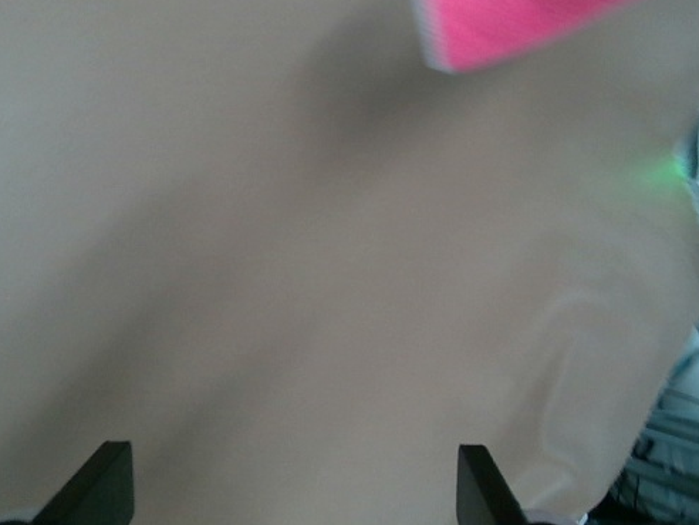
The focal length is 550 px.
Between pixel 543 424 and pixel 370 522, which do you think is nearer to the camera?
pixel 370 522

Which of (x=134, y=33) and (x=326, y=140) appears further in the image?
(x=326, y=140)

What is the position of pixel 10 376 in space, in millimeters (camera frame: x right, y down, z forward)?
(-259, 87, 413)

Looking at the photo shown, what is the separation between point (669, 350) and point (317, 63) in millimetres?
747

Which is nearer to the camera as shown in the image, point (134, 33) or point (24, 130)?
point (24, 130)

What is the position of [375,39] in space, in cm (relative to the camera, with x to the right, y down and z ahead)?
(2.7, -23.2, 56.5)

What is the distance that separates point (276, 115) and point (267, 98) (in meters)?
0.017

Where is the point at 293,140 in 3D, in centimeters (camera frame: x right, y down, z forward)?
(-5.4, -11.8, 52.5)

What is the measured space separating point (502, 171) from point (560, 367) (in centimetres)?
28.7

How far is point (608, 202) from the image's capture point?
79.6cm

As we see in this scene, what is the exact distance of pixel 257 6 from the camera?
19.51 inches

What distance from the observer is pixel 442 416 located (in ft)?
2.137

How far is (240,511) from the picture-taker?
52.4cm

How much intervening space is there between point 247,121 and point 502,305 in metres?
0.387

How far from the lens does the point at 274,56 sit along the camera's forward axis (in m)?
0.508

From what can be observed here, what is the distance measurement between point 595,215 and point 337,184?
0.425 metres

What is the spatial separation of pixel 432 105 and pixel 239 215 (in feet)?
0.846

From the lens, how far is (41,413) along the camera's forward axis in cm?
42.6

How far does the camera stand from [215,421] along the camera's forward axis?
0.503m

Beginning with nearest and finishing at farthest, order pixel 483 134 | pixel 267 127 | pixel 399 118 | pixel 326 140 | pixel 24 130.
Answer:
pixel 24 130 → pixel 267 127 → pixel 326 140 → pixel 399 118 → pixel 483 134

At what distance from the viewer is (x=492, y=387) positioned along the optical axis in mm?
692

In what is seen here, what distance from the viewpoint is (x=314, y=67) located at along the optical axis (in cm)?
53.1

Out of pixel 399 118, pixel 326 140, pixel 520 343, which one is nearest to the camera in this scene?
pixel 326 140
